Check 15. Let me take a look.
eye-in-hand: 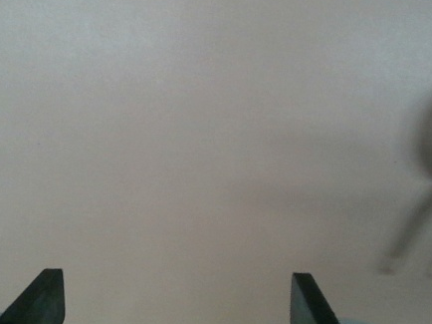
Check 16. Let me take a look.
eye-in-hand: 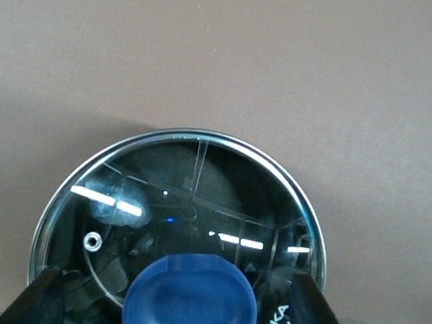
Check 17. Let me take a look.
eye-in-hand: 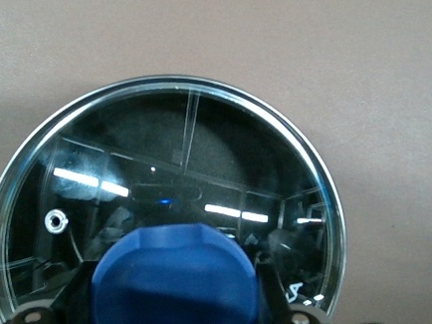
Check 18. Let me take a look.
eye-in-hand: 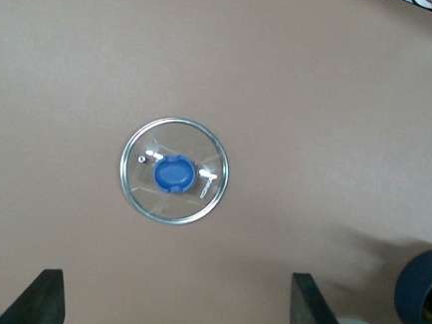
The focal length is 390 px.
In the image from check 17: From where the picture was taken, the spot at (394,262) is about 292 millimetres away.
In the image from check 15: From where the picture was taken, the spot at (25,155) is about 631 millimetres away.
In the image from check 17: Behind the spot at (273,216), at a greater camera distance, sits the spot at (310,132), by 82 millimetres.
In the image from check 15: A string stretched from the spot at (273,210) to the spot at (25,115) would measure 440 millimetres.
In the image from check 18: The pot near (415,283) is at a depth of 620 millimetres.
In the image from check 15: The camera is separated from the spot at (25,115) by 617 millimetres.
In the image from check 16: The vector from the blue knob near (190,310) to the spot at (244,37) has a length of 211 millimetres.
